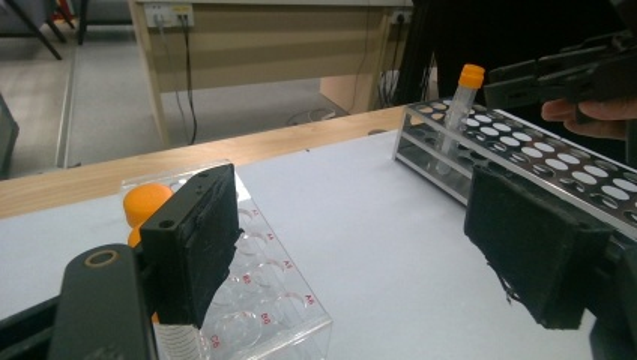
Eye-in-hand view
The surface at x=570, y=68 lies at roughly 27.5 cm from the camera.
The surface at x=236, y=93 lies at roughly 230.1 cm from the camera.
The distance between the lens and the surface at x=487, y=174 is 8.9 cm.
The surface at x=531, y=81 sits 27.6 cm from the camera.
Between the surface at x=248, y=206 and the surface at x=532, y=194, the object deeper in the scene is the surface at x=248, y=206.
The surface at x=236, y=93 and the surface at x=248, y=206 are 223.6 cm apart.
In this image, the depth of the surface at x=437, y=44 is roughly 143.4 cm.
